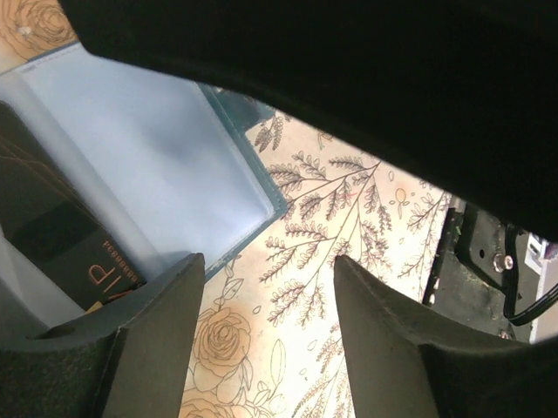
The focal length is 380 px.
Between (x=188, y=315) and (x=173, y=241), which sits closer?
(x=188, y=315)

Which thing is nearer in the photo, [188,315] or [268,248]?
[188,315]

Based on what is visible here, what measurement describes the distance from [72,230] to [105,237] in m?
0.011

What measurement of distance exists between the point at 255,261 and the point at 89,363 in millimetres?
118

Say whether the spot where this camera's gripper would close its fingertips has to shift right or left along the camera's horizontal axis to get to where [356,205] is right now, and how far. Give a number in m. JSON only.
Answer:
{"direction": "right", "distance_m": 0.047}

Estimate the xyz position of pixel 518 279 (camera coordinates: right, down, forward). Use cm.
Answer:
(17.5, 5.1, 27.4)

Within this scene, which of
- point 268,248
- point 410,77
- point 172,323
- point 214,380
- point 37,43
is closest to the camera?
point 410,77

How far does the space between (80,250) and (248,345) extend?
3.24 inches

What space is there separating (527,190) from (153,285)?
9.1 centimetres

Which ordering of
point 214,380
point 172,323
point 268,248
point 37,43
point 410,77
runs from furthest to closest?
1. point 268,248
2. point 214,380
3. point 37,43
4. point 172,323
5. point 410,77

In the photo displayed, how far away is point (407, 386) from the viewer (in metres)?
0.069

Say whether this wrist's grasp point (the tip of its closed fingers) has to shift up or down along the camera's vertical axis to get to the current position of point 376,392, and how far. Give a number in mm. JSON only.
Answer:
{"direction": "down", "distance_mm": 23}

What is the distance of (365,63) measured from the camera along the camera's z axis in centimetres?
4.5

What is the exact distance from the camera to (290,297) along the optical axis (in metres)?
0.181

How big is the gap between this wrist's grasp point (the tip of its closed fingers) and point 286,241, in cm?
3.5

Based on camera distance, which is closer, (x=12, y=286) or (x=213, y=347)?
(x=12, y=286)

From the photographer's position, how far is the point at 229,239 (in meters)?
0.158

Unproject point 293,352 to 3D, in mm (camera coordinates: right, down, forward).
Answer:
(7, 69, 178)

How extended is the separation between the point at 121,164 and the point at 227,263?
0.200 feet

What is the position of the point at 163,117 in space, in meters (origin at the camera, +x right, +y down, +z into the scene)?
(-0.045, -0.036, 0.146)

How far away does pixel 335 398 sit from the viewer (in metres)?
0.188

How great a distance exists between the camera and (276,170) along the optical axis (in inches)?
7.28

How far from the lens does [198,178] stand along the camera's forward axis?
0.151 metres

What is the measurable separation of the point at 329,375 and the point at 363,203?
9.4 centimetres

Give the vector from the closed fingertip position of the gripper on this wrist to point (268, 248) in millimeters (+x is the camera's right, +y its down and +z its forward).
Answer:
(-1, -2, 28)

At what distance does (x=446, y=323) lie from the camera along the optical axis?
0.080 m

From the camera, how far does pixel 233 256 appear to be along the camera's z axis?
0.162m
